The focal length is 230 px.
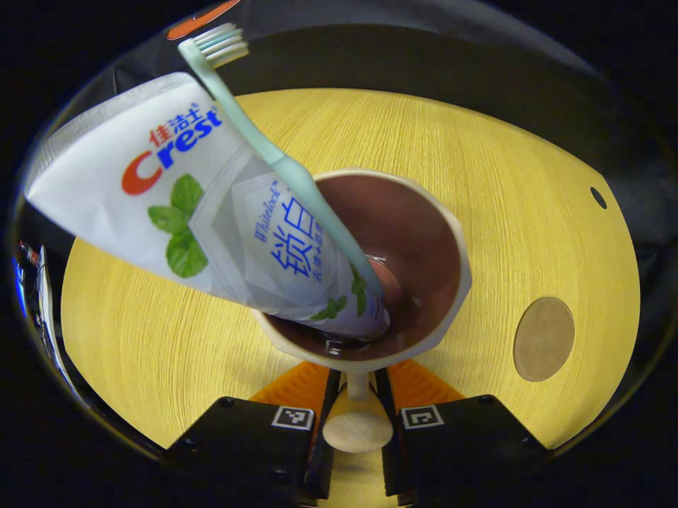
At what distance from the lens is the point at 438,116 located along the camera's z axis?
0.775 ft

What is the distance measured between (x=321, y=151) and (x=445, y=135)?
151 millimetres

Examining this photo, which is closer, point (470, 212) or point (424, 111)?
point (470, 212)

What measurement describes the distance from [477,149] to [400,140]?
97 mm

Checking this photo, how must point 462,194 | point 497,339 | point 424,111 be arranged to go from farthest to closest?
point 424,111
point 462,194
point 497,339

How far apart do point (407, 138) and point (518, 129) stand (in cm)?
24.2

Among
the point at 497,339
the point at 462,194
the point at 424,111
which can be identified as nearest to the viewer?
the point at 497,339

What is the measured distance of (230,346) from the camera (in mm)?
156

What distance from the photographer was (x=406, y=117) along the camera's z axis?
23.5 centimetres

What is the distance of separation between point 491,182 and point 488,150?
6.7 cm

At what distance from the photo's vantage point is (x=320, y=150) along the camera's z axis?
0.698ft

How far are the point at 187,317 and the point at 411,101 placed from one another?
419 mm

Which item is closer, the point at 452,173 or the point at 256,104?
the point at 452,173

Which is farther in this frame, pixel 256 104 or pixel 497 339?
pixel 256 104

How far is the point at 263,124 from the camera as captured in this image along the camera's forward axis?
9.83 inches

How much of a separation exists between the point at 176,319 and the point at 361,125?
307mm

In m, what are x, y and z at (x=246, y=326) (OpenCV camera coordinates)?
(-0.074, 0.064, 0.162)

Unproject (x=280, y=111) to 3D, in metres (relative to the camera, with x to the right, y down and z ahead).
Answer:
(-0.092, -0.237, 0.262)

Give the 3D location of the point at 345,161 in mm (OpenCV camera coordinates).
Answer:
(4, -103, 204)

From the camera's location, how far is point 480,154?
204 mm

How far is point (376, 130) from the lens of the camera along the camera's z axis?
0.22 m

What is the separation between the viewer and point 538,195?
0.18 meters

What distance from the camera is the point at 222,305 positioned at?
16.9 centimetres
